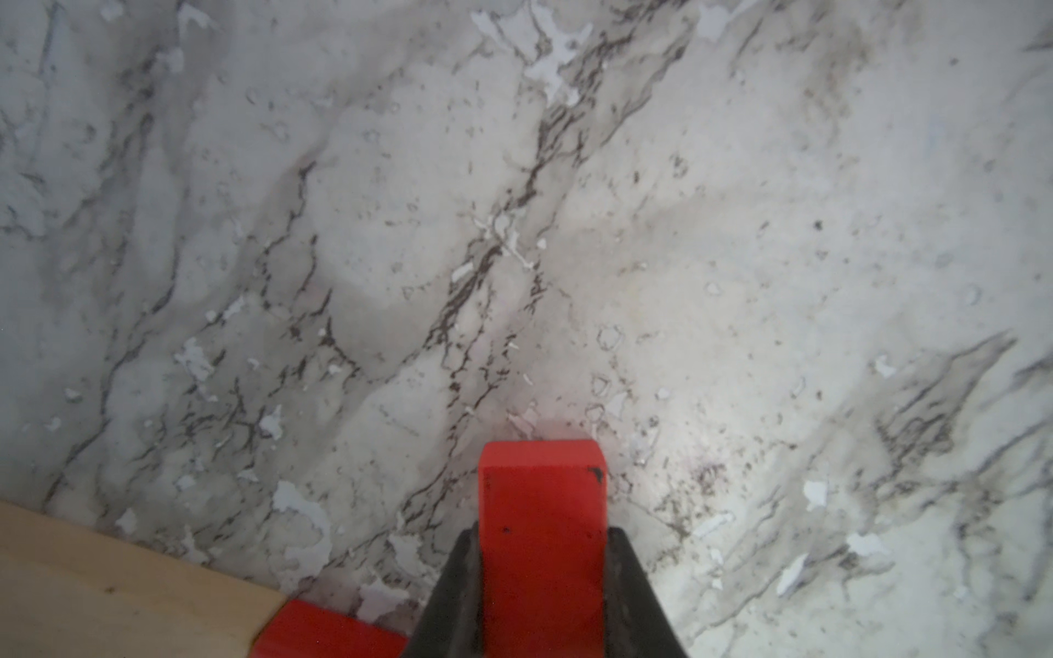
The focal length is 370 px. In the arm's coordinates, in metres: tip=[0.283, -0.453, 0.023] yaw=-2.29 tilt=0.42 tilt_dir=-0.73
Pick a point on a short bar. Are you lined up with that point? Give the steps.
Short bar: pixel (542, 514)
Where the gripper would land: (531, 543)
Error right in the picture ≈ 0.002 m
Error up in the picture ≈ 0.014 m
Picture right, in the arm's axes = (cos(yaw), sin(yaw)) = (cos(-2.29), sin(-2.29)) = (-0.659, -0.752)
Picture up, in the arm's axes = (-sin(yaw), cos(yaw)) = (0.752, -0.659)
Move = error right · picture right + error up · picture up = 0.002 · (-0.659, -0.752) + 0.014 · (0.752, -0.659) = (0.009, -0.011) m
Target = tip + move = (0.283, -0.453) + (0.009, -0.011) = (0.292, -0.464) m
Distance to move = √(0.009² + (-0.011)²) = 0.014 m
Lined up (within 0.02 m)? 0.014 < 0.02, so yes
